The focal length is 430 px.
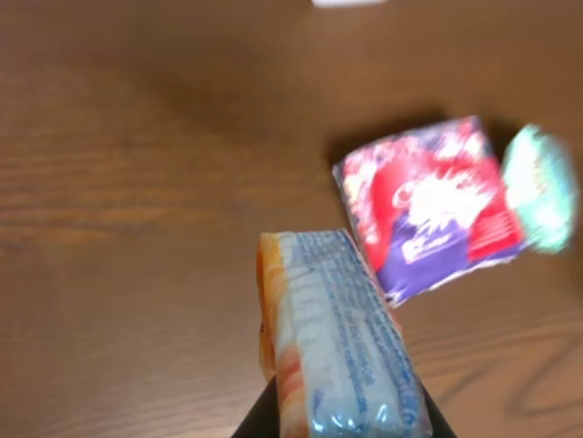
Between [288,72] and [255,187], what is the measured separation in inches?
4.31

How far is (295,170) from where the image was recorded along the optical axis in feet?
1.239

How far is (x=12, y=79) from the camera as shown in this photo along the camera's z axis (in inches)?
14.08

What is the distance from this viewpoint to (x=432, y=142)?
342mm

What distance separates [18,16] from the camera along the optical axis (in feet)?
1.201

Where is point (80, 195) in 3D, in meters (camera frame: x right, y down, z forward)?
(-0.161, -0.018, 0.351)

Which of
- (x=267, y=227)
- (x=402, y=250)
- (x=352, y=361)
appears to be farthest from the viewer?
(x=267, y=227)

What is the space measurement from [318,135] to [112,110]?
168 mm

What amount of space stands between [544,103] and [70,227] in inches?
17.90

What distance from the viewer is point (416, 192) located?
330 mm

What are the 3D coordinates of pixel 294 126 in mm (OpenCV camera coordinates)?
(3, -81, 384)

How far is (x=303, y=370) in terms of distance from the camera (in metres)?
0.068

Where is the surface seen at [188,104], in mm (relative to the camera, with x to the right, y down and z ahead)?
(-84, -95, 374)

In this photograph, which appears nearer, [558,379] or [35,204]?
[35,204]

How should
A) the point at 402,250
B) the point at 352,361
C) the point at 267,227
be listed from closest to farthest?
the point at 352,361 < the point at 402,250 < the point at 267,227

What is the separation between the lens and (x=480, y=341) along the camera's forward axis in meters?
0.377

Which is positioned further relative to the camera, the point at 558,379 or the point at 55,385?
the point at 558,379

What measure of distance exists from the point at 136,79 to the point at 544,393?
0.457m

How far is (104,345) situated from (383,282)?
21.4cm

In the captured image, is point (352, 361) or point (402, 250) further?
point (402, 250)

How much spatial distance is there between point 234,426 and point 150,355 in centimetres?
8.5

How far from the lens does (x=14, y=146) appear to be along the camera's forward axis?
1.149 ft

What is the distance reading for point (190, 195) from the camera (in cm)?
36.2
